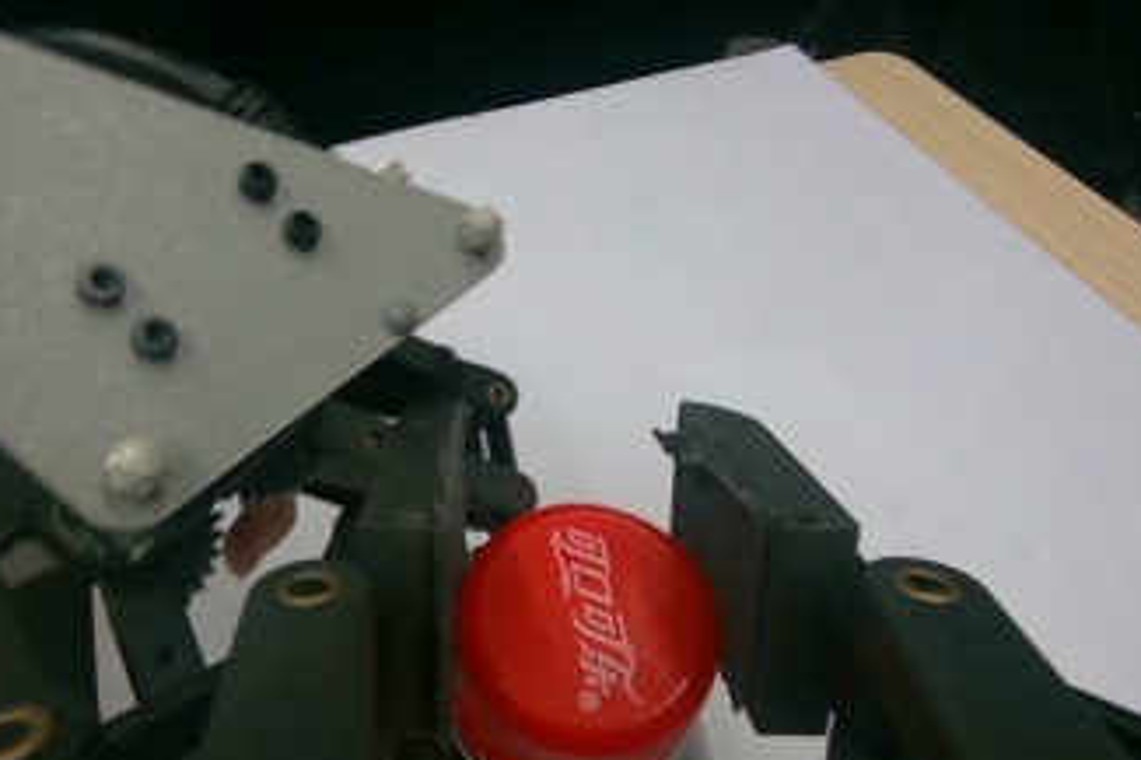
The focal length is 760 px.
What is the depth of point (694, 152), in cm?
46.8
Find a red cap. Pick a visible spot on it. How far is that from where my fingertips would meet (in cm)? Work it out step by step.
Where the fingertips would meet: at (563, 464), depth ≈ 11.2 cm
Red cap: at (586, 639), depth ≈ 9.4 cm
Ahead = object depth − fingertip depth = 9.4 − 11.2 = -1.8 cm
Right of the fingertips ≈ 0.1 cm
Down from the fingertips ≈ 2.1 cm
Total distance = √(ahead² + right² + down²) = √((-1.8)² + 0.1² + 2.1²) = 2.8 cm
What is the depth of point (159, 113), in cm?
6.6
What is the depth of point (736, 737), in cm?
26.1
